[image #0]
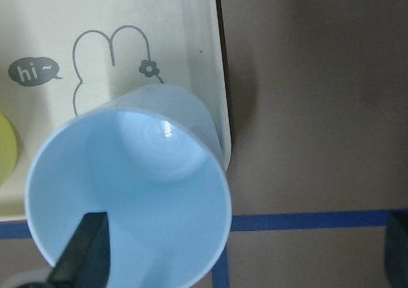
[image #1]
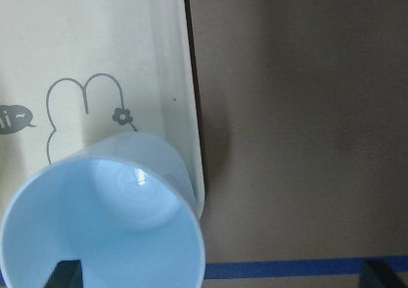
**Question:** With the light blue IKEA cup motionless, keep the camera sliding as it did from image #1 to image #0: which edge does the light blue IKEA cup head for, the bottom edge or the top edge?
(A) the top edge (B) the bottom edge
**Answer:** A

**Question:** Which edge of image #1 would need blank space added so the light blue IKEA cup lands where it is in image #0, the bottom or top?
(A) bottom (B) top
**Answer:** A

